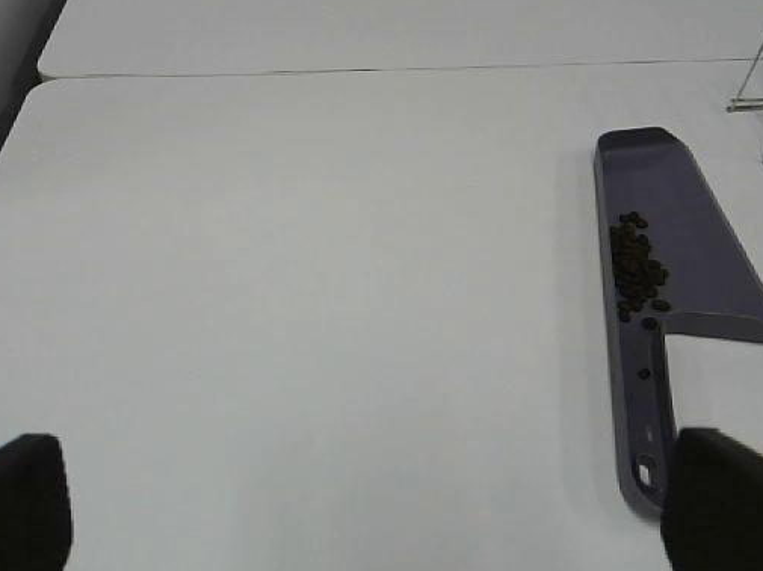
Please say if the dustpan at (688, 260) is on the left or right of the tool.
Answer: Right.
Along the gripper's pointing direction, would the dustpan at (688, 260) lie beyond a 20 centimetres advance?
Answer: Yep.
